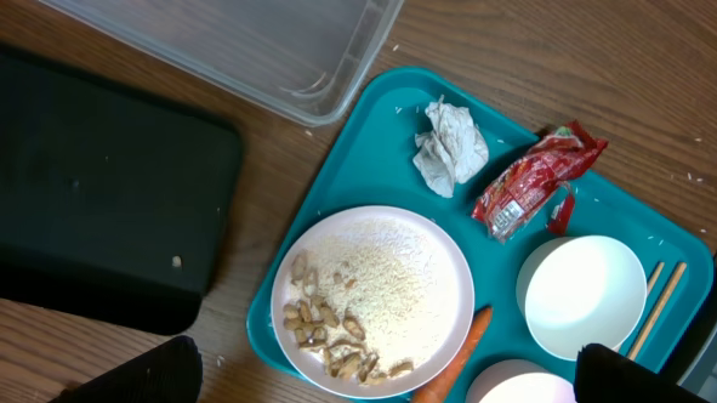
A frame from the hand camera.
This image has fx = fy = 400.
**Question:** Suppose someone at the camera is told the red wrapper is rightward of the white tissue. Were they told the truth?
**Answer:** Yes

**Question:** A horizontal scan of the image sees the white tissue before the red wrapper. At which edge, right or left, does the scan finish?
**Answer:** Right

